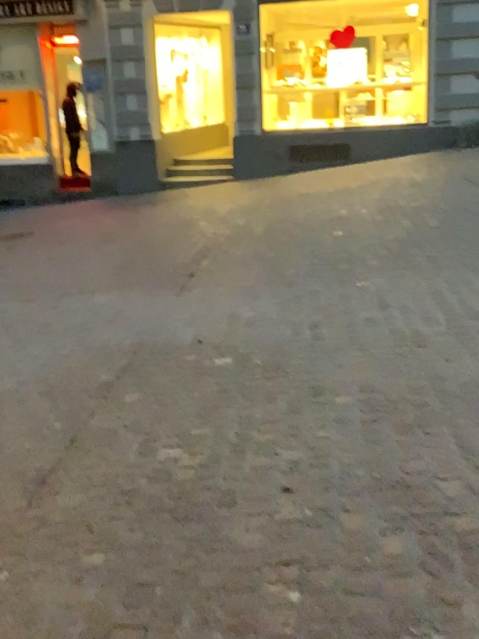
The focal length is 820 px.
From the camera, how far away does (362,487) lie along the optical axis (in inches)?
109

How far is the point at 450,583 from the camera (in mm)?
2168

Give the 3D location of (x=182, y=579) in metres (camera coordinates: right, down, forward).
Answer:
(-0.16, 0.74, 2.39)

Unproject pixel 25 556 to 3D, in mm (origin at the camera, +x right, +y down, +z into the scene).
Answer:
(-689, 762, 2668)

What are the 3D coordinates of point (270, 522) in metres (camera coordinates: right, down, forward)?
(0.10, 0.64, 2.63)

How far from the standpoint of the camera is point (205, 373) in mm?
4256

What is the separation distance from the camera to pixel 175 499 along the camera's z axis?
2894 mm

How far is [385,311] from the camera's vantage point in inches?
189

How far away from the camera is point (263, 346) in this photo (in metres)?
4.57

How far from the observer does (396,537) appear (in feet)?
7.96

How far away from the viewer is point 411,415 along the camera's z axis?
331cm

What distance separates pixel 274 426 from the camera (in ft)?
11.2
